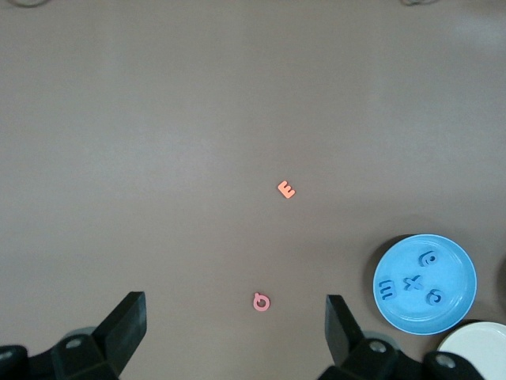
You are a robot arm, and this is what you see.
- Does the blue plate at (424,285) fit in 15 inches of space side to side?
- Yes
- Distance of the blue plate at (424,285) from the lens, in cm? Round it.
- 60 centimetres
